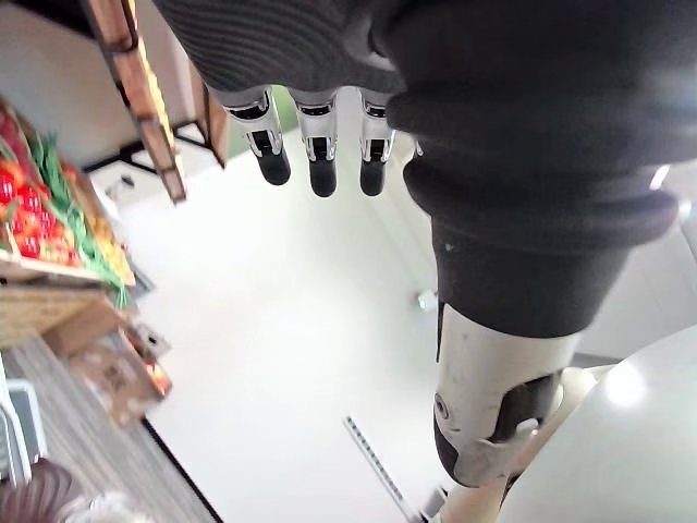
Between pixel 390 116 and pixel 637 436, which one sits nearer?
pixel 390 116

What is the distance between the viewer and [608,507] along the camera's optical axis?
0.131 m

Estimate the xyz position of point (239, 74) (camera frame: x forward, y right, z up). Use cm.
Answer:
(8.3, -3.0, 4.9)

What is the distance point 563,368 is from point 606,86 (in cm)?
6.8

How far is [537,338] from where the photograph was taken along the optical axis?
0.244ft

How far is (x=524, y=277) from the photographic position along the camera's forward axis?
2.62 inches

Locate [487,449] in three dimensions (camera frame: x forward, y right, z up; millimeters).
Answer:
(104, 41, -56)

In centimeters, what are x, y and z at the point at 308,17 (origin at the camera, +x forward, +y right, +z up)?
(6.3, -0.9, 4.8)

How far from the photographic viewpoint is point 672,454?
129 millimetres

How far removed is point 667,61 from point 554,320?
0.048 metres

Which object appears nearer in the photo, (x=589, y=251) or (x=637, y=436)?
(x=589, y=251)

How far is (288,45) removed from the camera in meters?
0.071

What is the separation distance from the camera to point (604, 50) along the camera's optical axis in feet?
0.133

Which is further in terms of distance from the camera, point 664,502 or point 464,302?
point 664,502

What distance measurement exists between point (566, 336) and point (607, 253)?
22 millimetres

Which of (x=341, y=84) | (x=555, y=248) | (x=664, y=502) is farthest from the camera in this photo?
(x=664, y=502)

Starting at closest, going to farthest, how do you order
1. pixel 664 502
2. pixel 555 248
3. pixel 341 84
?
1. pixel 555 248
2. pixel 341 84
3. pixel 664 502

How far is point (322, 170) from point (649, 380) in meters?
0.198

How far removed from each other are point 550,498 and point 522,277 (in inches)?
5.49

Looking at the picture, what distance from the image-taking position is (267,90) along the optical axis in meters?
0.110

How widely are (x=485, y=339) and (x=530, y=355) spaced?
0.011 meters

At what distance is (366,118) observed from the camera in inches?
5.67

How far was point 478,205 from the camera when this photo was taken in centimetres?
6.1
